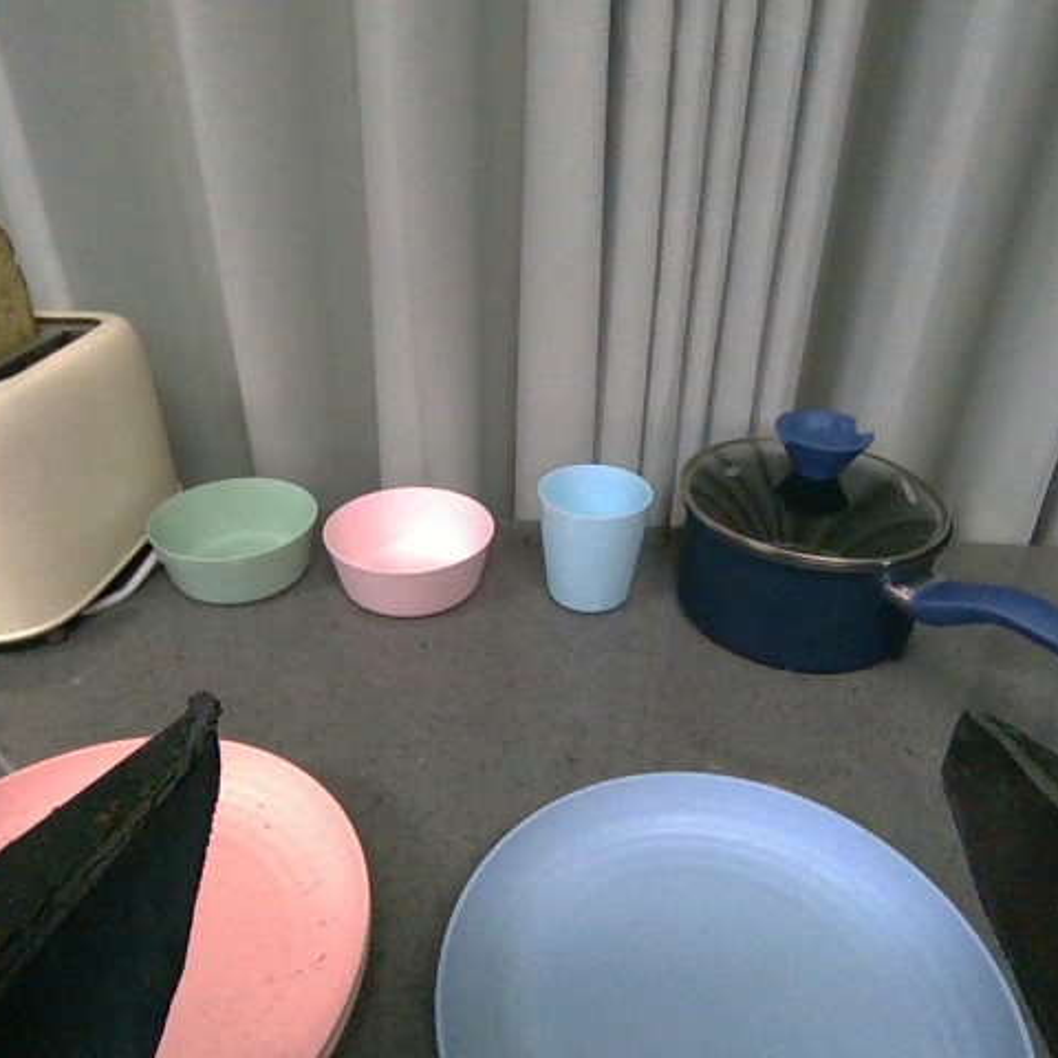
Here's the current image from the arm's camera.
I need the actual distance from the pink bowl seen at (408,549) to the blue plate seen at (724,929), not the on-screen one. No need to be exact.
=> The distance separating the pink bowl seen at (408,549) and the blue plate seen at (724,929) is roughly 35 centimeters.
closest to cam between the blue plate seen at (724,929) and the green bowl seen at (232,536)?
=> Of the green bowl seen at (232,536) and the blue plate seen at (724,929), the one nearer the lens is the blue plate.
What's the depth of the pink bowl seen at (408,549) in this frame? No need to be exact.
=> The distance from the camera to the pink bowl seen at (408,549) is 64 centimeters.
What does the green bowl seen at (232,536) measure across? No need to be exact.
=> The green bowl seen at (232,536) measures 11 centimeters across.
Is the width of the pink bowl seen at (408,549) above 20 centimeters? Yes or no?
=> no
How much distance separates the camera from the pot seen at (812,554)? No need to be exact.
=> The depth of the pot seen at (812,554) is 51 centimeters.
